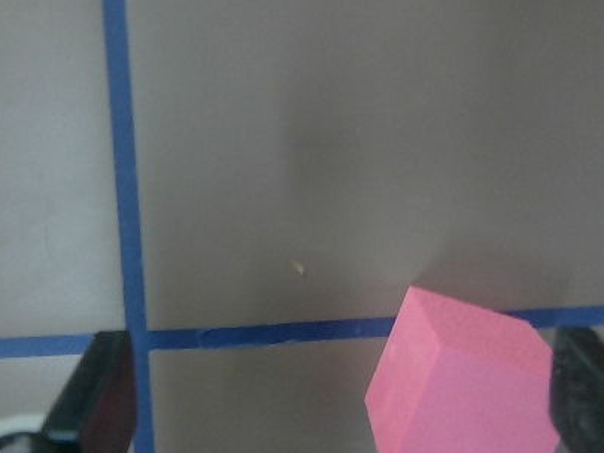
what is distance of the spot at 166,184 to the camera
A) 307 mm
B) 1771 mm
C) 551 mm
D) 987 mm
A

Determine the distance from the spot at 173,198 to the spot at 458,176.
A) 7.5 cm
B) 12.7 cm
B

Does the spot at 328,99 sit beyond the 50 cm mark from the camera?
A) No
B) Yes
A

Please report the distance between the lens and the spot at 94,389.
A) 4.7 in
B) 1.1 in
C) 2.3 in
A

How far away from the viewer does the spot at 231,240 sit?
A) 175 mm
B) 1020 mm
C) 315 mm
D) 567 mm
C

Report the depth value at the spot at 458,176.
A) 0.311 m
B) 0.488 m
A

